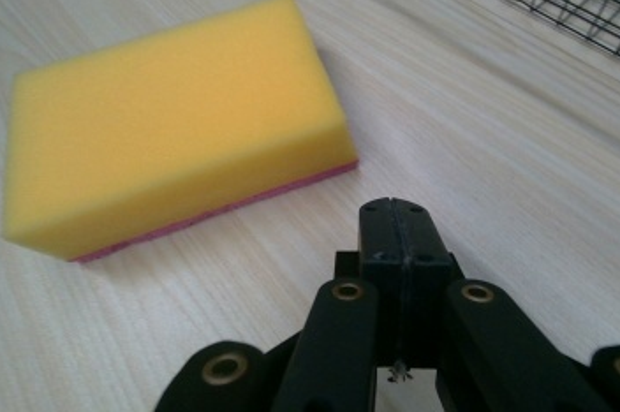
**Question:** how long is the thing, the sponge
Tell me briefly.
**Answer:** close to 10.9 centimetres

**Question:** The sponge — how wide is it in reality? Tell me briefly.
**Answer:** About 7.2 centimetres, judging by the image.

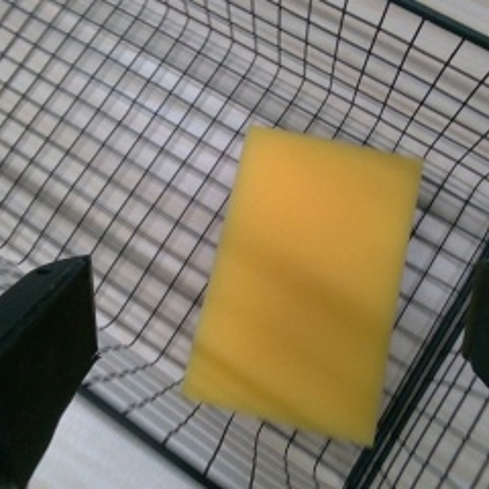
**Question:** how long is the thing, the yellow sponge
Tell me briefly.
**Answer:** close to 10.1 centimetres

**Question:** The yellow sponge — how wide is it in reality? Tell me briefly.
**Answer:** About 6.5 centimetres, judging by the image.

